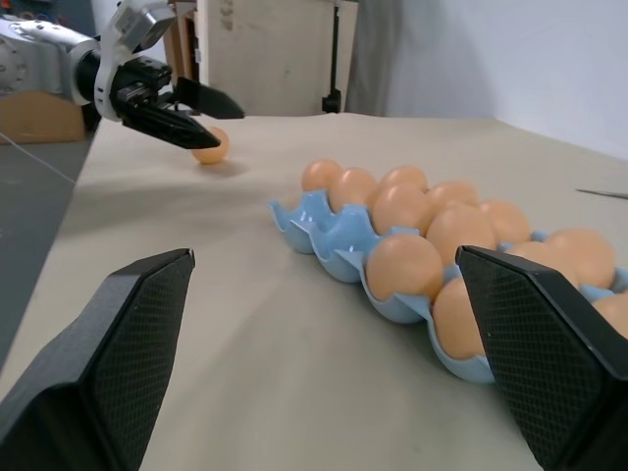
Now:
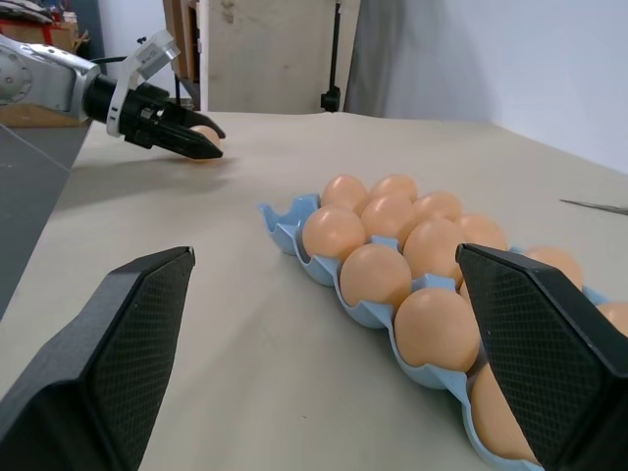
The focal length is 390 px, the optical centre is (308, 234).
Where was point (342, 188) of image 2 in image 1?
[352, 181]
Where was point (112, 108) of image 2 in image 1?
moved
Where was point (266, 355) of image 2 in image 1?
[287, 355]
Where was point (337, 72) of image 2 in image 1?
[337, 75]
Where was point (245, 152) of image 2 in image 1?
[250, 154]
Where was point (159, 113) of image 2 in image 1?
moved
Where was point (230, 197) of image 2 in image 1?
[237, 198]
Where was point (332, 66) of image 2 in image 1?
[331, 69]
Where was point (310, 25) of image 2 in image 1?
[308, 29]
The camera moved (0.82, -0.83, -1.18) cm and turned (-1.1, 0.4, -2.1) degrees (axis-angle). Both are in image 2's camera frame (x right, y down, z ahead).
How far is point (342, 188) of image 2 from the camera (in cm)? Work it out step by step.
Same point in image 1: (352, 181)
Lens distortion: small
With the camera's turn undone = (352, 181) rotated by (1.1, -0.4, 2.1) degrees = (351, 175)
Parallax in y = 175 - 188 = -13 px
Pixels from centre = 175 - 234 = -59 px
Depth = (focal length × move down - pixels from centre × move ahead) / parallax = (390 × (-0.83) - (-59) × (-1.18)) / (-13) = (-323.7 - 69.62) / (-13) = -393.32 / (-13) = 30.3 cm
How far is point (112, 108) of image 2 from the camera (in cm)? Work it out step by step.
Same point in image 1: it moved, so can't triangulate
Depth ≈ 37.6 cm
